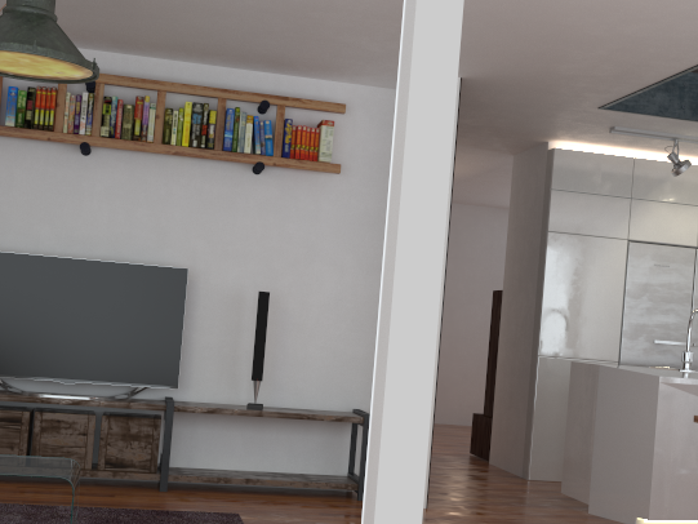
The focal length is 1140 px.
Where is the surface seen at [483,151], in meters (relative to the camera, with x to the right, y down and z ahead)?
(1.09, -0.89, 9.24)

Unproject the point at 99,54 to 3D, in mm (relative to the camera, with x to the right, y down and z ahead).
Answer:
(-1459, -1214, 6847)

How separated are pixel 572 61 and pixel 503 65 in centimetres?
40

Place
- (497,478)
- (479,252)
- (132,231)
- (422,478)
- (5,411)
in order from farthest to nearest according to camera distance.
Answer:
(479,252)
(497,478)
(132,231)
(5,411)
(422,478)

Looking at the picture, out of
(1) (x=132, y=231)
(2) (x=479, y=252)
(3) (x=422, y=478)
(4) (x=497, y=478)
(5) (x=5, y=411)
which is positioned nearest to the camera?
(3) (x=422, y=478)

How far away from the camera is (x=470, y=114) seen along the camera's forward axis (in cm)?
775

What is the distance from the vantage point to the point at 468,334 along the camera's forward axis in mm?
12963

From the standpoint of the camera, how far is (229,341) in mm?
6915

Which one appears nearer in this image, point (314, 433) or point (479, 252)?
point (314, 433)

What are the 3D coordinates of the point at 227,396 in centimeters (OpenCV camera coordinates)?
(-73, 81, 690)

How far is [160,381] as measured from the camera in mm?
6642

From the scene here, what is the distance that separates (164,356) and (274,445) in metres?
0.88

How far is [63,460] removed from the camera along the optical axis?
4813 mm

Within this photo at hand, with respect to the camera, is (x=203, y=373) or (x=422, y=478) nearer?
(x=422, y=478)

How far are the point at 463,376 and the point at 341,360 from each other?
6096 mm

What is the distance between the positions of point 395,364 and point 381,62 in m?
4.67

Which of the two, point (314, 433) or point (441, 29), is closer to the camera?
point (441, 29)

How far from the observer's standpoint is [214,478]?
652cm

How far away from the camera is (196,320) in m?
6.88

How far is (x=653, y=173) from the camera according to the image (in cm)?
851

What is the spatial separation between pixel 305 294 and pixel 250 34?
1.68 m

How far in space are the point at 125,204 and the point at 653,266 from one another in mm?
3979

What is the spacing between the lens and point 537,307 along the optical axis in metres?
8.40
